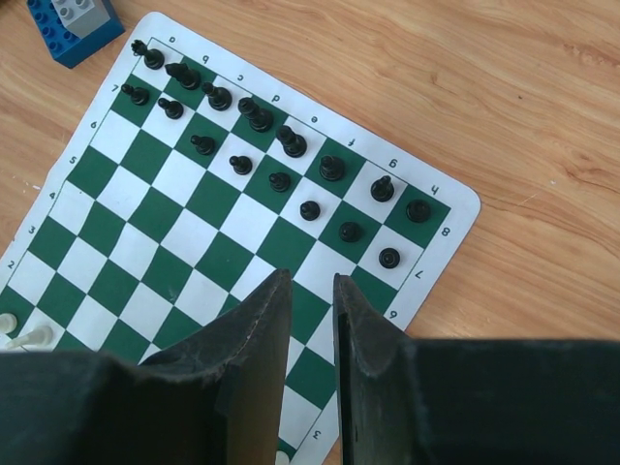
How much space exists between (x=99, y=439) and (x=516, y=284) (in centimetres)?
31.1

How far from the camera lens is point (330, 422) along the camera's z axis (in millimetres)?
318

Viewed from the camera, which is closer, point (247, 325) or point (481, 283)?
point (247, 325)

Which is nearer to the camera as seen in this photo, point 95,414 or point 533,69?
point 95,414

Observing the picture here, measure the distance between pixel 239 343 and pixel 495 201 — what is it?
0.271 metres

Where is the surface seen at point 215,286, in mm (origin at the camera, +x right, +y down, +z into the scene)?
(-77, 44, 344)

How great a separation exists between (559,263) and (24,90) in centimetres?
48.5

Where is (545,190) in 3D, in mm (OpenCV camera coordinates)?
(173, -31, 297)

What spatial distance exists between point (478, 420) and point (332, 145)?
1.023ft

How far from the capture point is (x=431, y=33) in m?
0.320

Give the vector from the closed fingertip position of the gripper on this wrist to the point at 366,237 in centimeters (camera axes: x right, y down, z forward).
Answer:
(4.4, -1.3, 17.1)

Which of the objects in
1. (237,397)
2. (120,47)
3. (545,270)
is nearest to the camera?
(237,397)

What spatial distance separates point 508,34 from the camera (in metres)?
0.308

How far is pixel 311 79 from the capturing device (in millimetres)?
338

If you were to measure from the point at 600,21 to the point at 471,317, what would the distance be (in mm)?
239

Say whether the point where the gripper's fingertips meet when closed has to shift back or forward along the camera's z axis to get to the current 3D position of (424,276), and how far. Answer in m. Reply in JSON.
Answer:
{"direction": "forward", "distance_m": 0.160}

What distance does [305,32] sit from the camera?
0.342m

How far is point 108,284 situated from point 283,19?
0.886ft

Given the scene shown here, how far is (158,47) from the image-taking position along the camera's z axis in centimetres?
36.8

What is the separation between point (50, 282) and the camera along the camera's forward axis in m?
0.377

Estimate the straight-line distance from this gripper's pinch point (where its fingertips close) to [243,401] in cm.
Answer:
7.4

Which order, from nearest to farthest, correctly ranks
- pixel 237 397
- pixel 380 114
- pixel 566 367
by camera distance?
1. pixel 566 367
2. pixel 237 397
3. pixel 380 114

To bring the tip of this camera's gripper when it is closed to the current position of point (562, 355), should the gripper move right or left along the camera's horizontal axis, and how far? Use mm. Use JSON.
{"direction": "right", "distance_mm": 20}

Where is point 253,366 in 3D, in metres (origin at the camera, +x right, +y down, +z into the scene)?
(-0.012, 0.028, 0.087)

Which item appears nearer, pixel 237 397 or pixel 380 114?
pixel 237 397

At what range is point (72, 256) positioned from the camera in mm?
374

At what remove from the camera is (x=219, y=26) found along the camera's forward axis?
1.174 feet
